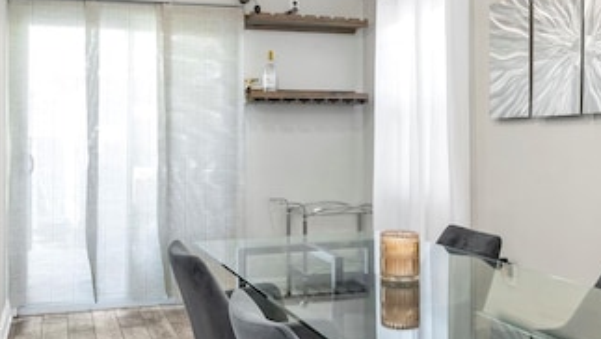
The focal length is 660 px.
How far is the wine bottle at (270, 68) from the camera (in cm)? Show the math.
Edges: (269, 50), (269, 91)
True span ≈ 30.7 cm
Apparent span = 91 − 50 = 41 px
Depth = focal length × true span ÷ apparent span = 660 × 30.7 ÷ 41 = 494.2 cm
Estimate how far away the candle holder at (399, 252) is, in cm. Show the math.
Edges: (399, 230), (399, 282)
True span ≈ 18.3 cm
Apparent span = 282 − 230 = 52 px
Depth = focal length × true span ÷ apparent span = 660 × 18.3 ÷ 52 = 232.3 cm
